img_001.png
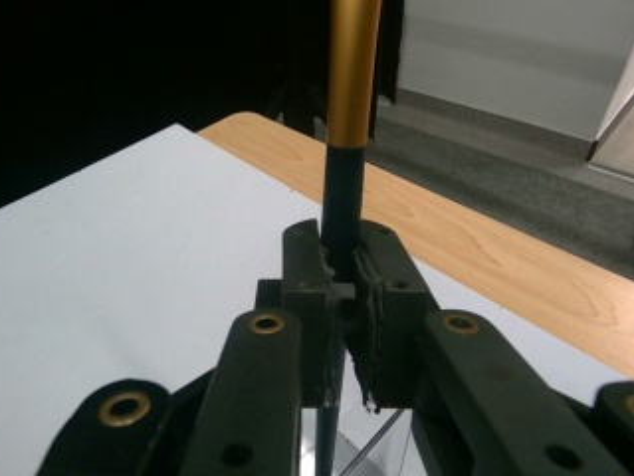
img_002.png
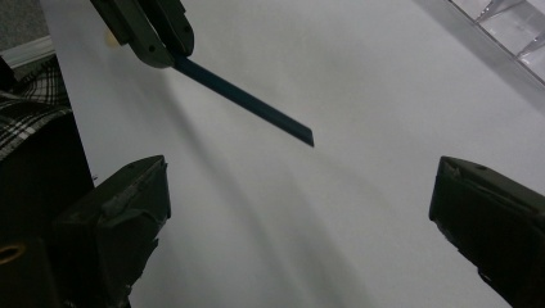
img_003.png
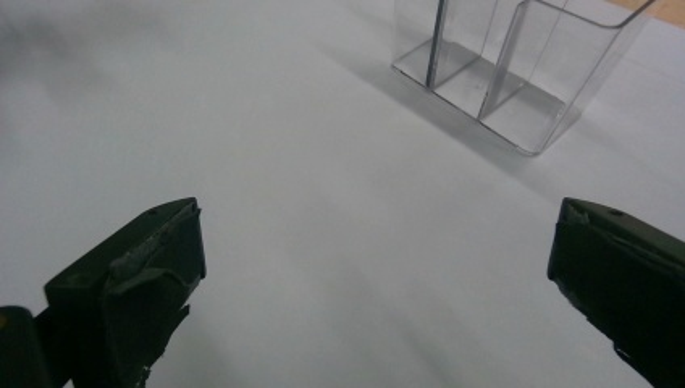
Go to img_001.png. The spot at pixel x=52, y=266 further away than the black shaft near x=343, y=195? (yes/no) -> Yes
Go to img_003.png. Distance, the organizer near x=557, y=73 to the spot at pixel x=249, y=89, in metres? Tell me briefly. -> Approximately 0.204m.
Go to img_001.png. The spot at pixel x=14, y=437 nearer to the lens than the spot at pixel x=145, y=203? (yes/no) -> Yes
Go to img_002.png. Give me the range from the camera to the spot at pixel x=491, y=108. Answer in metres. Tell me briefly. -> That's 0.198m.
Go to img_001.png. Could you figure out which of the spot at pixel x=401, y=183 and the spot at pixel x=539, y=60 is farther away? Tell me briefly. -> That would be the spot at pixel x=539, y=60.
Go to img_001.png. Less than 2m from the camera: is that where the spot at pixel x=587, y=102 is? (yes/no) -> Yes
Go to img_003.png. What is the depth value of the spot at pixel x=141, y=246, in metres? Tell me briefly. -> 0.066m.
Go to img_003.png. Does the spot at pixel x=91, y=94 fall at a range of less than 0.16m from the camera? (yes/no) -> No
